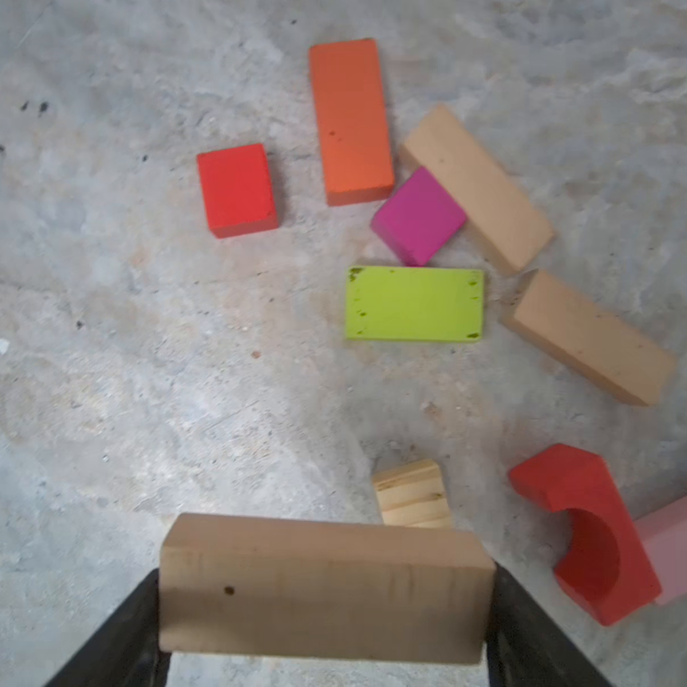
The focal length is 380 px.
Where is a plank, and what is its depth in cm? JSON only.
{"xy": [323, 571], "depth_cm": 8.5}
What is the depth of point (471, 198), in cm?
17.0
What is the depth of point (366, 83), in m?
0.167
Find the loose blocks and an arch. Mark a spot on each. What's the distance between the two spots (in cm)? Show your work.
Loose blocks: pixel (413, 303), depth ≈ 16.9 cm
Arch: pixel (587, 536), depth ≈ 17.6 cm
Difference in the image plane ≈ 12.8 cm
Depth difference = 17.6 - 16.9 = 0.7 cm
Straight-line distance = √(difference in the image plane² + depth difference²) = √(12.8² + 0.7²) = 12.8 cm
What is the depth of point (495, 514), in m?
0.187
